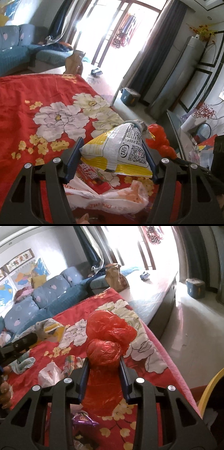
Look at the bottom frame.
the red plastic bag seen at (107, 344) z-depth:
4 in
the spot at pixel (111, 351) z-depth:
4 in
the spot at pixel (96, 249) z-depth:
73 in
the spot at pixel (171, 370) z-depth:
7 in
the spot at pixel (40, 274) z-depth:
78 in
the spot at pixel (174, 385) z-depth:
6 in
